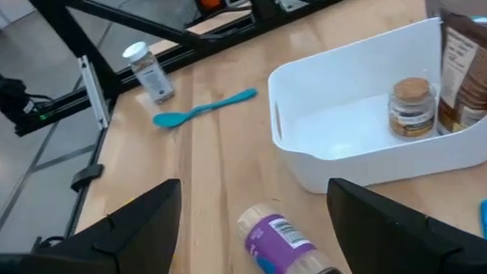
Operator: If someone wants the gripper to touch the food packet near (479, 53), which way, right or left, should they move it in the camera's view?
A: left
B: right
Robot: B
Operator: Want the food packet near (479, 53) farther from the image centre? Push it from which side, left or right?
A: right
B: left
Robot: B
